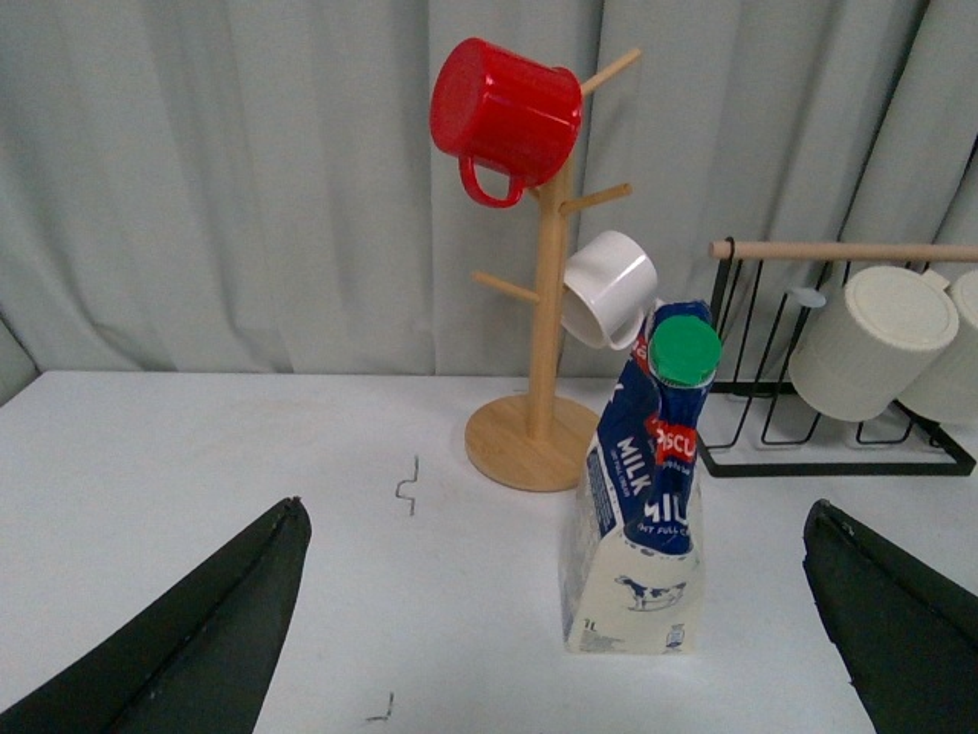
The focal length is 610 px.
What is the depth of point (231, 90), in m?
0.467
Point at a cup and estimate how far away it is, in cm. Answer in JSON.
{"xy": [505, 115], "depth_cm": 34.7}
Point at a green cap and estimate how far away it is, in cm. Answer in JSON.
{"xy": [683, 340], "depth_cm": 27.0}
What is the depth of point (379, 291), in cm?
55.3
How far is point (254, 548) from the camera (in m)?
0.084
